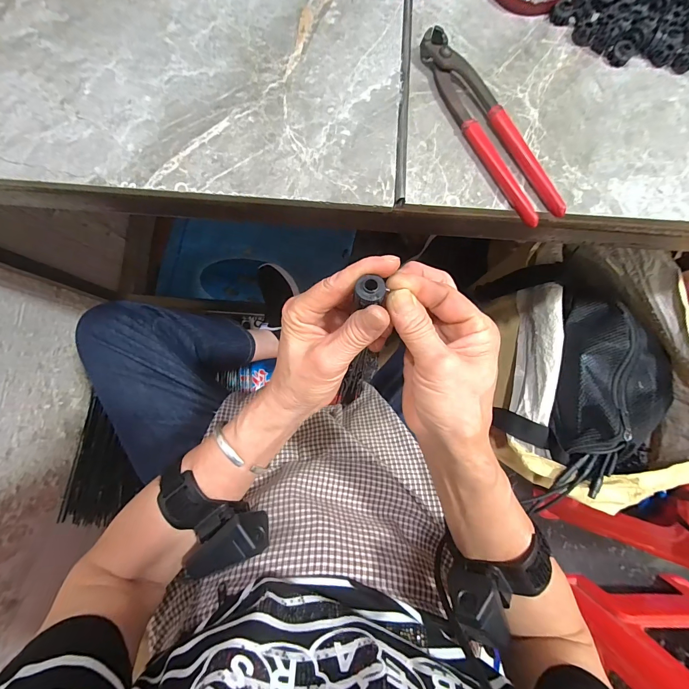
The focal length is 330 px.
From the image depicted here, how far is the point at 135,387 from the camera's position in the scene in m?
0.45

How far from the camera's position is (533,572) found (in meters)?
0.25

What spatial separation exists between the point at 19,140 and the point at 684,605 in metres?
1.59

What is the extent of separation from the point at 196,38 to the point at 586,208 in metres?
0.39

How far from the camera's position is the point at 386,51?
31.6 cm

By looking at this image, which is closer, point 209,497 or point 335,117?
point 209,497

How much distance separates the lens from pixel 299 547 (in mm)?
312

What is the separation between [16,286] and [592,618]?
1533mm

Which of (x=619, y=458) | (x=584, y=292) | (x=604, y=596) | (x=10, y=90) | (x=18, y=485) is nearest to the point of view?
(x=10, y=90)

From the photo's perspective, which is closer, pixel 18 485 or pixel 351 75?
pixel 351 75

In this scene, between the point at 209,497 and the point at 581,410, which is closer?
the point at 209,497

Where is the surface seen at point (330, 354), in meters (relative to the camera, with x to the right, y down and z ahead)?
(-0.010, 0.007, 0.222)

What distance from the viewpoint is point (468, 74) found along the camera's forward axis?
300mm

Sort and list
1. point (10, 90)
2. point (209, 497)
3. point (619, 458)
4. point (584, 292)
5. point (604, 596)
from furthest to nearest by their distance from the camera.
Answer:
point (604, 596) → point (584, 292) → point (619, 458) → point (10, 90) → point (209, 497)

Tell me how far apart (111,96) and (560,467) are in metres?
0.66

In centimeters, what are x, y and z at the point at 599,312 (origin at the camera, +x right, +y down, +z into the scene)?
(37.6, -4.7, 48.9)

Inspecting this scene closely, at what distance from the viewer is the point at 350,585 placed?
27.6cm

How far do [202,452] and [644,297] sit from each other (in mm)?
591

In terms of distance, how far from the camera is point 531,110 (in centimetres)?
31.0

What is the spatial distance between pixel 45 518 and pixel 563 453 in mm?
1036

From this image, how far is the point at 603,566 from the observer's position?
0.97 metres

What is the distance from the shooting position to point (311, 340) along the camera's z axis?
0.24 metres

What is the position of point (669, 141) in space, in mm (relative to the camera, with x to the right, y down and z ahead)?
(301, -188, 307)
